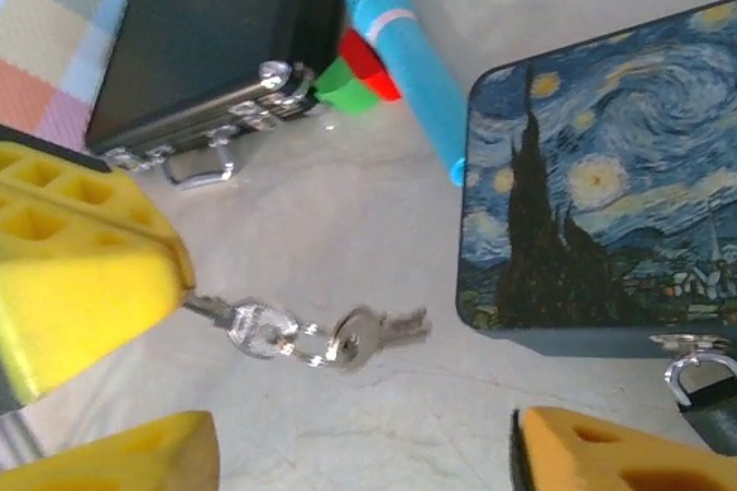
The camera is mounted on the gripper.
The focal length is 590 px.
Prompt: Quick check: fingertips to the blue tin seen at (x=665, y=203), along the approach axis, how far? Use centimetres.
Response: ~12.7 centimetres

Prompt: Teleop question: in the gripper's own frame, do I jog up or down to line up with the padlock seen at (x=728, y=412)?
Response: down

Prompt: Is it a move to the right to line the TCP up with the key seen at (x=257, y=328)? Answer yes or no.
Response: no

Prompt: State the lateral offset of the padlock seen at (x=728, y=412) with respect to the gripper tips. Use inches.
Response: 5.4 inches right

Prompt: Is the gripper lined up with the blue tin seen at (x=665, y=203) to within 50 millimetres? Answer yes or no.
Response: no

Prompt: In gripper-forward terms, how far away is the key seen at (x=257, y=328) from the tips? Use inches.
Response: ~1.7 inches

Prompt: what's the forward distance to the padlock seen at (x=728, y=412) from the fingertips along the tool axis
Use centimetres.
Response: ~9.8 centimetres

